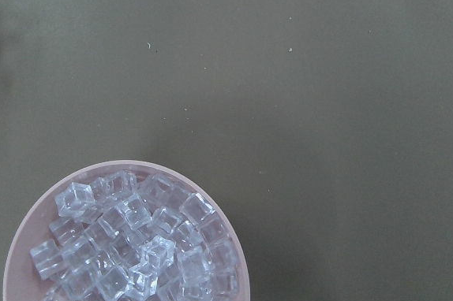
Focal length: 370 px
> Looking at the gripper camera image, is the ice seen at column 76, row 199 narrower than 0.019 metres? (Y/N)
N
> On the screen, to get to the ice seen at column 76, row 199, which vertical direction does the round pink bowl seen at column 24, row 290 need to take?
up
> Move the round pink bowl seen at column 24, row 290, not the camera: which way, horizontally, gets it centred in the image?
right
